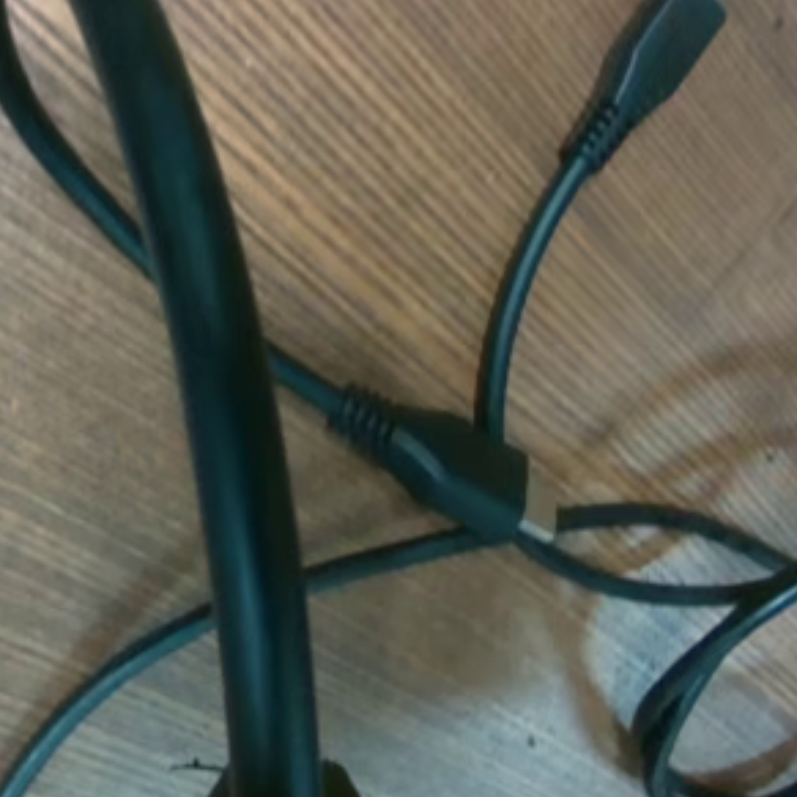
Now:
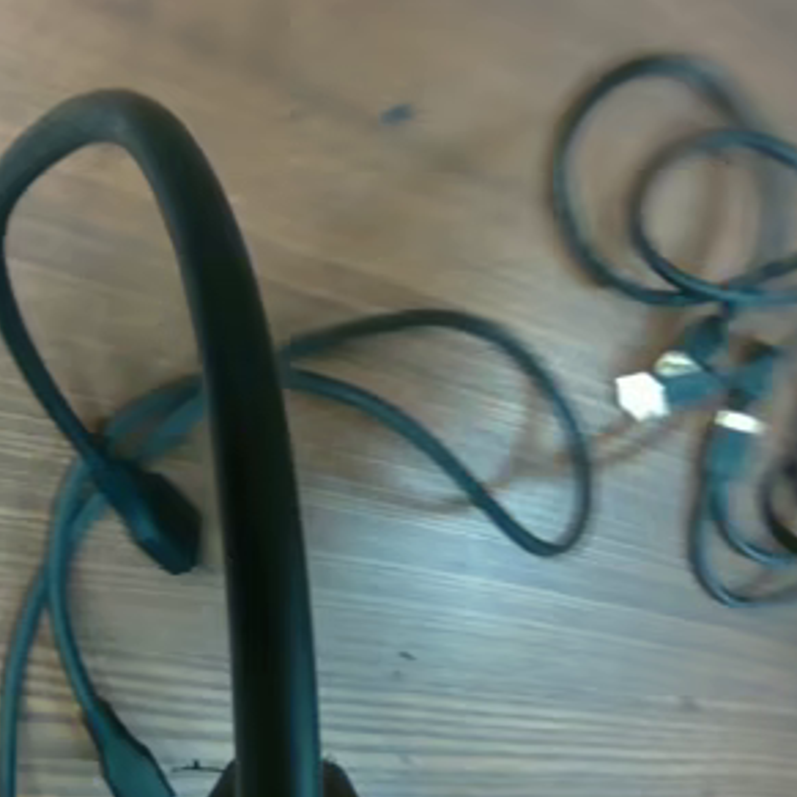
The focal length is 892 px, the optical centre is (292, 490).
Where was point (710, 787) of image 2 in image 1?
out of view
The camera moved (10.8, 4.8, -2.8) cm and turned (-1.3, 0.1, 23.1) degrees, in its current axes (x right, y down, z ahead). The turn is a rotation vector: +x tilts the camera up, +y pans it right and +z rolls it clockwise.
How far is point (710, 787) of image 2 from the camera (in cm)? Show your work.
Match in image 1: out of view, so can't triangulate
Depth by eye ≈ 41.8 cm
